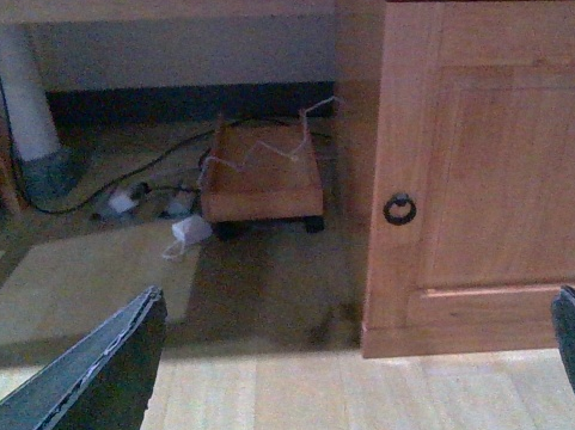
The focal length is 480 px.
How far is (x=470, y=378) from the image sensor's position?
71.9 centimetres

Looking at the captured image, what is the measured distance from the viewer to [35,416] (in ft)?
0.223

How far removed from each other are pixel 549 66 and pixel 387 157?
0.665 ft

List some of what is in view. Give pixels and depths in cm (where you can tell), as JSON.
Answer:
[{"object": "cabinet door", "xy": [530, 182], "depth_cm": 58.1}, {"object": "low wooden trolley", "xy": [262, 179]}]

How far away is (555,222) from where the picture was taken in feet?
1.989

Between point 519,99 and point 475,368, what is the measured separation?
42.9 centimetres

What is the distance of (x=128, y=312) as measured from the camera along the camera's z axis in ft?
0.298

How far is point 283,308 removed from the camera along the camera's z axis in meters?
0.872

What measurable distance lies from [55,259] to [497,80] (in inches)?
36.50

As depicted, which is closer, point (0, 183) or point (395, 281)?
point (395, 281)

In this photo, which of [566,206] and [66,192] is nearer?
[566,206]

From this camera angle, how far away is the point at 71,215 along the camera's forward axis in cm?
119.2

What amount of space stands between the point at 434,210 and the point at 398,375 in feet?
0.934

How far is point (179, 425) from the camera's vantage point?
67.9 centimetres

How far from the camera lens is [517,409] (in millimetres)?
670

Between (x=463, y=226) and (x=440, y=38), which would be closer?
(x=440, y=38)

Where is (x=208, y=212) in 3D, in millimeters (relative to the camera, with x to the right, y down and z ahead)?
(-174, -7, 1070)

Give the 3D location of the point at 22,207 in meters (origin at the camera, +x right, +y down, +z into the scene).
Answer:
(-0.663, -0.020, 1.225)
